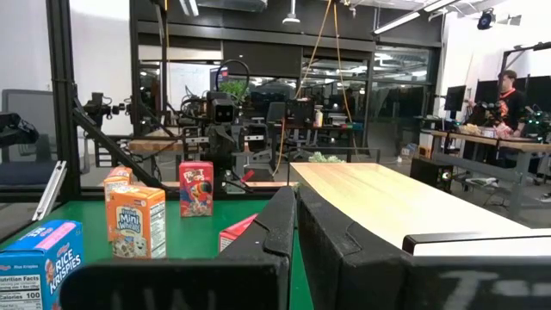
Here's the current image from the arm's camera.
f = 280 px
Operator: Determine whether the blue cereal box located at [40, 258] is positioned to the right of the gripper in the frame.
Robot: no
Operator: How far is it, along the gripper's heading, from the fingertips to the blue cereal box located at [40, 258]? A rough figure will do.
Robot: 11cm
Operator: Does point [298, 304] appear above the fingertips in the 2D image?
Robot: no
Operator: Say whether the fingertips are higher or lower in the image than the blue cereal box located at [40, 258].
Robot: higher
